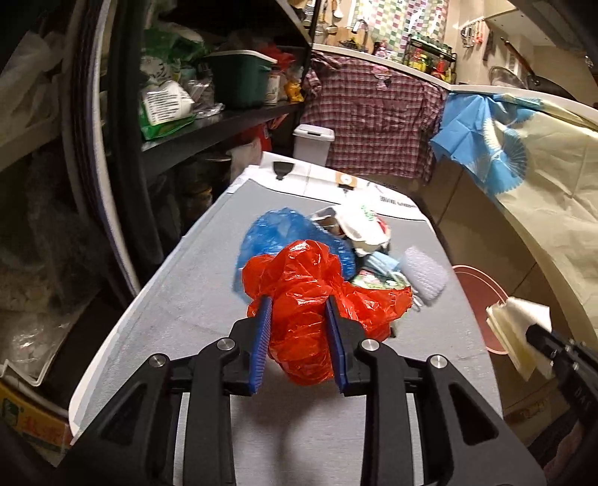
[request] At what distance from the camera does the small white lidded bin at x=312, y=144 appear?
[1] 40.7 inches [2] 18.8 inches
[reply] 1
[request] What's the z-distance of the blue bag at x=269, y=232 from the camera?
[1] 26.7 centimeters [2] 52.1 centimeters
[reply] 1
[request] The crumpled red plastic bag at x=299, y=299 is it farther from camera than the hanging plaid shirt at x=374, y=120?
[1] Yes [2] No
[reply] 2
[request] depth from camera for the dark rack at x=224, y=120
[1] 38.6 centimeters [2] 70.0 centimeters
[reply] 1
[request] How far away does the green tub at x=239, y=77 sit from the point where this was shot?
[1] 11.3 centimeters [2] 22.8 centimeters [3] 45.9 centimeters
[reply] 3
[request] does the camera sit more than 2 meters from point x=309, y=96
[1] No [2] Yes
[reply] 1
